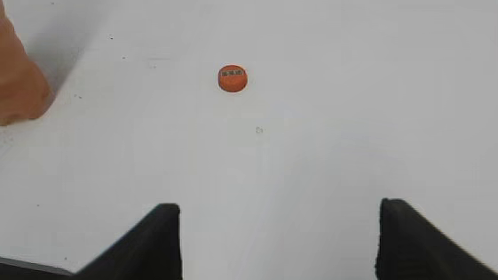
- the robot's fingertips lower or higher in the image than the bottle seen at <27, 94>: lower
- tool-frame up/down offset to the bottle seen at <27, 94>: 4.6cm down
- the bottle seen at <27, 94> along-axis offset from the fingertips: 27.4cm
